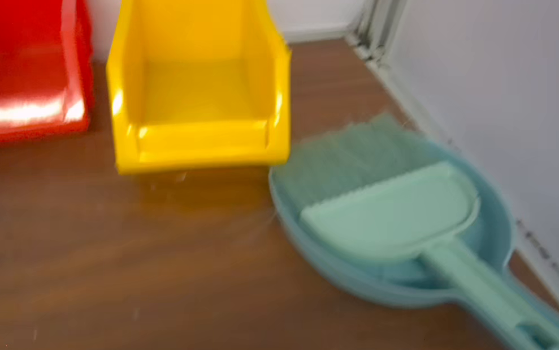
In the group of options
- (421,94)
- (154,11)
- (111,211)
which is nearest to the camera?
(111,211)

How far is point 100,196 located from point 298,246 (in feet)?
0.481

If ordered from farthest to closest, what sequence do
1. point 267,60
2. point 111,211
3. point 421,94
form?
point 421,94 > point 267,60 > point 111,211

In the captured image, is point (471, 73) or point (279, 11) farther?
point (279, 11)

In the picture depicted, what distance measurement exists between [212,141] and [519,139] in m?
0.237

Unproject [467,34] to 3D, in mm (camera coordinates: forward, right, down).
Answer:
(381, 157, -114)

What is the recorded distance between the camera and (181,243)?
251 millimetres

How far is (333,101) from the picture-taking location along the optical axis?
15.69 inches

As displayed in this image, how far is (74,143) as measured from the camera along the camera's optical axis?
294 millimetres

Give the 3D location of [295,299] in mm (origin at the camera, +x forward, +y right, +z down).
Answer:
(240, 8, 71)

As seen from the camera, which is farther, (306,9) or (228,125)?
(306,9)

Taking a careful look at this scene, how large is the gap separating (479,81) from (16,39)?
0.449 metres

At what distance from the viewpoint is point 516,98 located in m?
0.342

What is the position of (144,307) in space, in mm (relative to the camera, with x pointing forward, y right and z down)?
(215, -81, 75)

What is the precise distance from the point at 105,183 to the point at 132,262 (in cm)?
7.2

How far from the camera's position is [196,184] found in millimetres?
288

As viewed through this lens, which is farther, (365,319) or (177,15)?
(177,15)

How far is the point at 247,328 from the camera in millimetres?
221

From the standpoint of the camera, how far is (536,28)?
325 mm

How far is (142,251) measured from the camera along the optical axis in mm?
240

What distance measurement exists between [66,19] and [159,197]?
0.162m

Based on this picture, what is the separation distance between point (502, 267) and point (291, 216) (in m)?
0.120

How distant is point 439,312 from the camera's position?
25.4 centimetres
